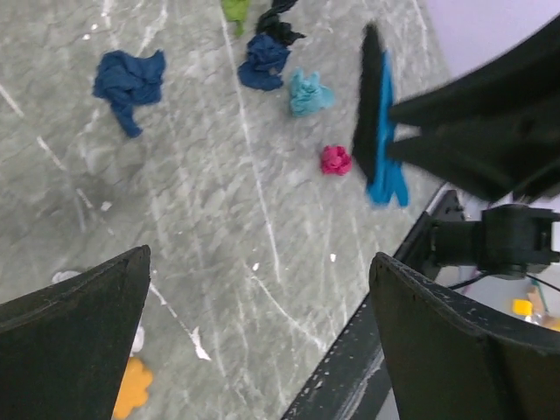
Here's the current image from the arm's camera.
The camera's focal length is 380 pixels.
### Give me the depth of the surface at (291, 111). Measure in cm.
39.3 cm

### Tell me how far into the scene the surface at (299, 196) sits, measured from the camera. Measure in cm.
39.4 cm

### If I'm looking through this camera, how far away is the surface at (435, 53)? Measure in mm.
616 mm

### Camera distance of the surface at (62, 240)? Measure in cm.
24.8 cm

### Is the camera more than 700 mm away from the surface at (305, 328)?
no

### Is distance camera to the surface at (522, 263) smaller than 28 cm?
no

